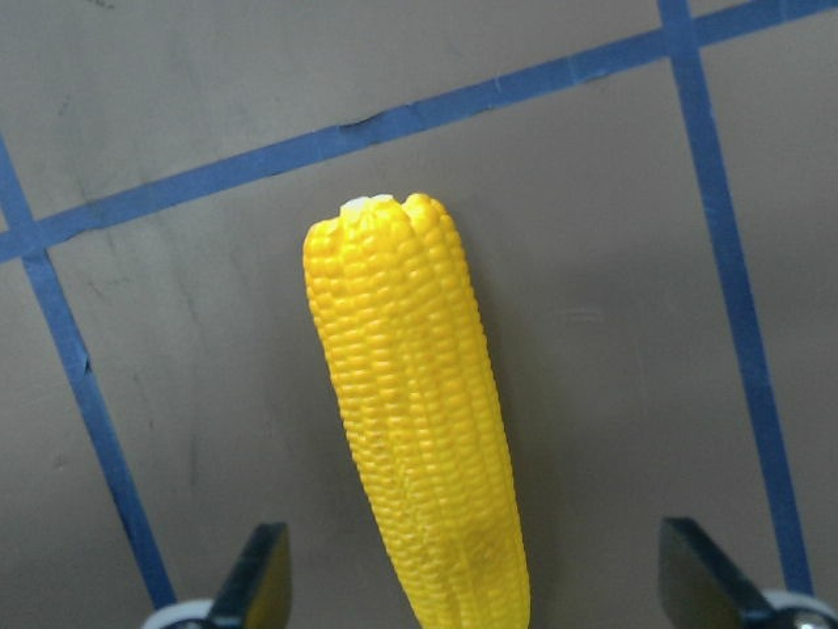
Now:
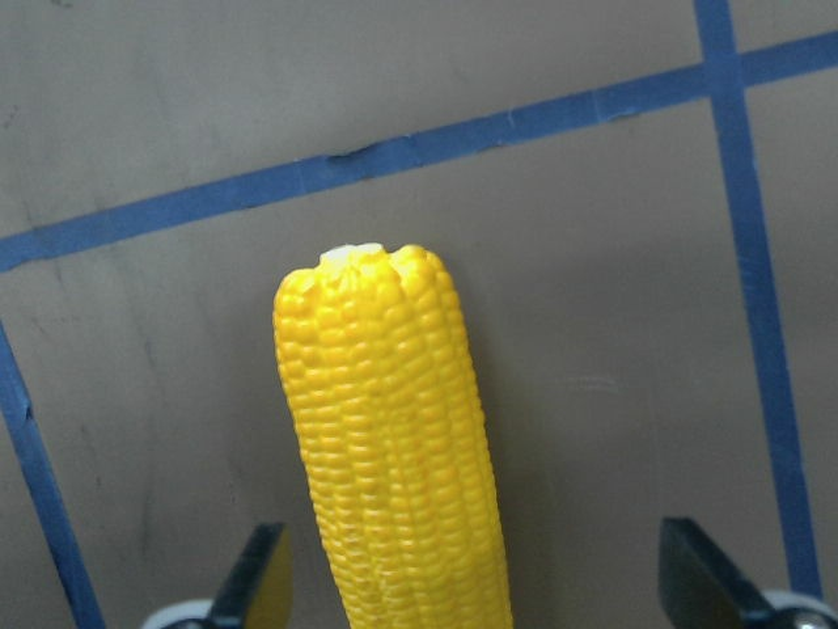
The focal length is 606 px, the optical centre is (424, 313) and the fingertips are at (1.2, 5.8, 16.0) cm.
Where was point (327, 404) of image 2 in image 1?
[353, 327]
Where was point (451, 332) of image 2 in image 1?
[454, 264]
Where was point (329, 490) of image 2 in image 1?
[357, 404]
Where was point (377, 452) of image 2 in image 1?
[397, 366]
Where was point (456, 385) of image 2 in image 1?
[461, 309]
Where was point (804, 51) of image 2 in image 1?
[750, 13]
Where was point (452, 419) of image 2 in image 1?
[459, 338]
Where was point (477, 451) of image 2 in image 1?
[482, 367]
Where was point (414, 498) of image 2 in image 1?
[430, 405]
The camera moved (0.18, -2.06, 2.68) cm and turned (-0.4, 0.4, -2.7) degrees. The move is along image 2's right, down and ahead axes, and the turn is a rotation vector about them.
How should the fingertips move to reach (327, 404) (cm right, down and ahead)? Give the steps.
Match in image 1: (353, 327)
Lens distortion: small
With the camera's turn undone = (353, 327) rotated by (0.4, -0.4, 2.7) degrees = (348, 319)
Parallax in y = 319 - 404 = -85 px
Pixels from centre = 319 - 313 = 6 px
Depth = (focal length × move down - pixels from centre × move ahead) / parallax = (606 × (-2.06) - 6 × 2.68) / (-85) = (-1248.36 - 16.08) / (-85) = -1264.44 / (-85) = 14.9 cm
Right of the camera = (x - centre x) × depth / focal length = (327 - 424) × 14.9 / 606 = -2.4 cm
Down from the camera = (y - centre y) × depth / focal length = (404 - 313) × 14.9 / 606 = 2.2 cm
Offset = (right, down, depth) - fingertips = (-2.4, 2.2, 14.9) - (1.2, 5.8, 16.0) = (-3.6, -3.6, -1.1) cm
Would closing now pinch that exact spot? no
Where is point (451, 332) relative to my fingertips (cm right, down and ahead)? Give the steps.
Match in image 1: (454, 264)
Lens distortion: small
With the camera's turn undone = (454, 264) rotated by (0.4, -0.4, 2.7) degrees = (452, 261)
Parallax in y = 261 - 332 = -71 px
Pixels from centre = 261 - 313 = -52 px
Depth = (focal length × move down - pixels from centre × move ahead) / parallax = (606 × (-2.06) - (-52) × 2.68) / (-71) = (-1248.36 - (-139.36)) / (-71) = -1109 / (-71) = 15.6 cm
Right of the camera = (x - centre x) × depth / focal length = (451 - 424) × 15.6 / 606 = 0.7 cm
Down from the camera = (y - centre y) × depth / focal length = (332 - 313) × 15.6 / 606 = 0.5 cm
Offset = (right, down, depth) - fingertips = (0.7, 0.5, 15.6) - (1.2, 5.8, 16.0) = (-0.5, -5.3, -0.4) cm
Would closing now pinch that exact spot? no
